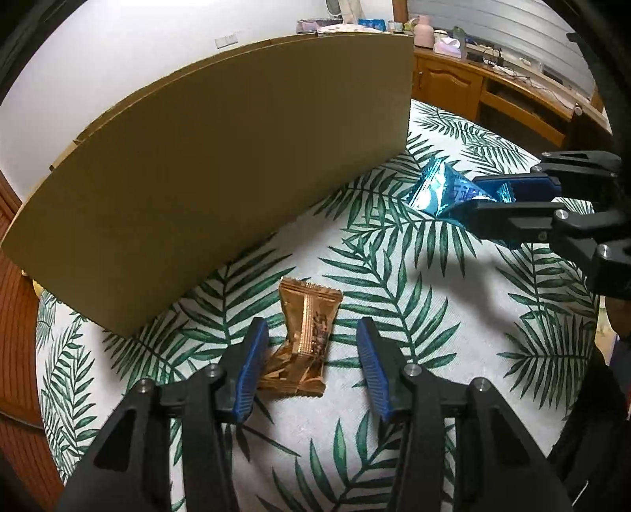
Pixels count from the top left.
(1) How far from the camera would you say the spot at <462, 259> is?
1) 28.7 centimeters
2) 14.2 centimeters
3) 7.0 centimeters
4) 3.5 centimeters
Solution: 2
(2) How far is the spot at <426, 253> to the spot at <462, 259>?
1) 1.4 centimeters
2) 2.7 centimeters
3) 5.2 centimeters
4) 0.8 centimeters
Solution: 2
(3) Is the spot at <138, 94> or the spot at <248, 211> the nearer one?
1) the spot at <138, 94>
2) the spot at <248, 211>
Solution: 2
(4) How far does the spot at <170, 142> lie from the point of view of this shot?
1) 8.5 centimeters
2) 15.3 centimeters
Solution: 1
(5) For this image, determine the depth of the spot at <316, 255>.
1) 15.9 centimeters
2) 8.4 centimeters
Solution: 1
